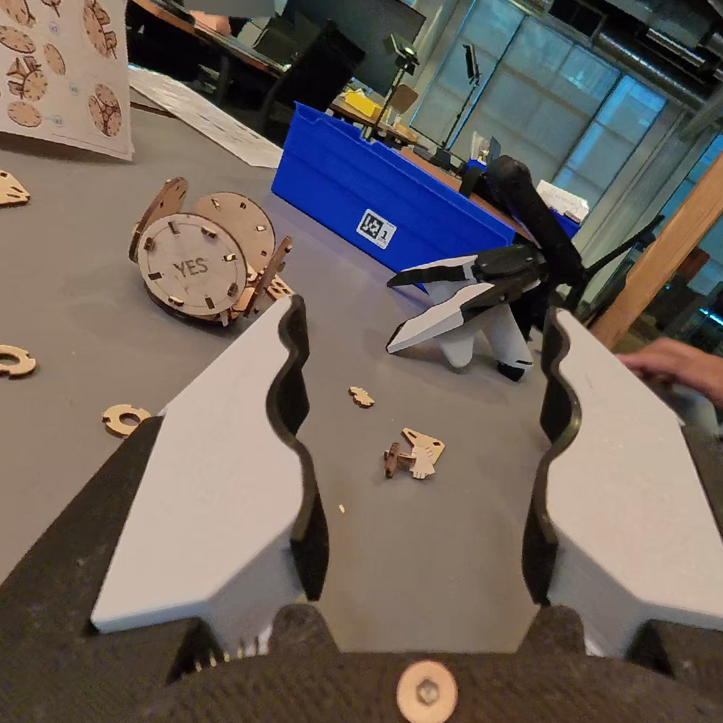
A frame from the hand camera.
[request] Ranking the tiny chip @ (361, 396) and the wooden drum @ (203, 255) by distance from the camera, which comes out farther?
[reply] tiny chip
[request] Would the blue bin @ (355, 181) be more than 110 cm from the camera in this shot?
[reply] no
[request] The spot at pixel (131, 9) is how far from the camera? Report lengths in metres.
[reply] 2.166
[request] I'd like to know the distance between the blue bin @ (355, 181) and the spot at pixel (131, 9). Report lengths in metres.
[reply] 2.202
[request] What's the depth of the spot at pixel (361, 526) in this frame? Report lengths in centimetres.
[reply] 22.4
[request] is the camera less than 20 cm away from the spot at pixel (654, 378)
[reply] no
